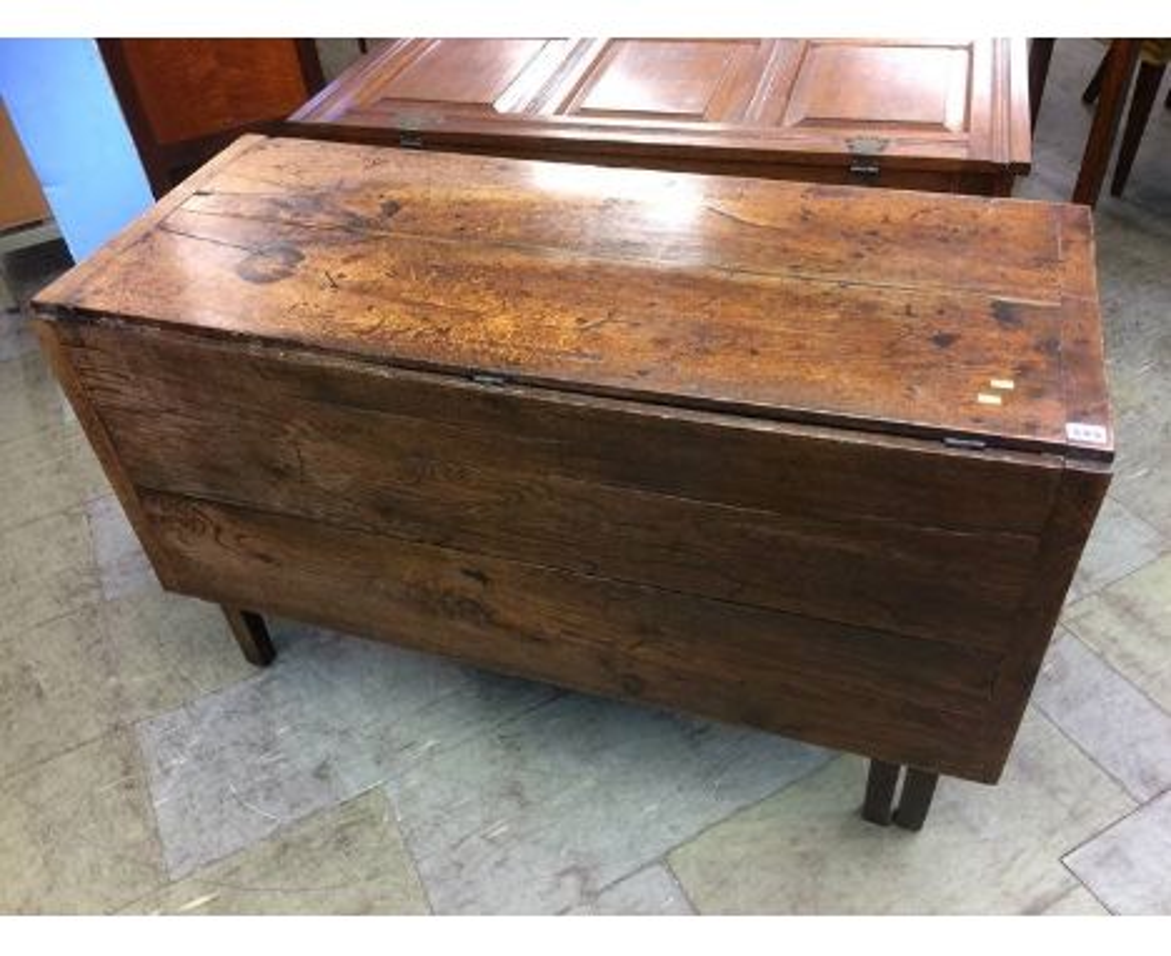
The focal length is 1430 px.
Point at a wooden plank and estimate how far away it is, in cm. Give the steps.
Location: (611, 294)
Edges: (41, 301), (1054, 346)
Apparent size = √((1054 - 41)² + (346 - 301)²) = 1014 px
True size ≈ 111.0 cm
Depth = focal length × true size / apparent size = 1430 × 111.0 / 1014 = 156.5 cm
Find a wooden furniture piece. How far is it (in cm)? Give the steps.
Location: (614, 431)
Edges: (43, 334), (1094, 506)
Apparent size = √((1094 - 43)² + (506 - 334)²) = 1065 px
True size ≈ 118.8 cm
Depth = focal length × true size / apparent size = 1430 × 118.8 / 1065 = 159.5 cm
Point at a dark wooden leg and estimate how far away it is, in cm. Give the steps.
Location: (1107, 118)
Edges: (1084, 203), (1127, 41)
Apparent size = √((1127 - 1084)² + (203 - 41)²) = 168 px
True size ≈ 31.2 cm
Depth = focal length × true size / apparent size = 1430 × 31.2 / 168 = 265.6 cm
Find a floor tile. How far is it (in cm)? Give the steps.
Location: (899, 862)
Edges: (679, 877), (1129, 807)
Apparent size = √((1129 - 679)² + (877 - 807)²) = 455 px
True size ≈ 57.3 cm
Depth = focal length × true size / apparent size = 1430 × 57.3 / 455 = 180.1 cm
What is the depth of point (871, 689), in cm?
159.7
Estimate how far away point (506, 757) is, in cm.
192.8
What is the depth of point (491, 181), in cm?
181.7
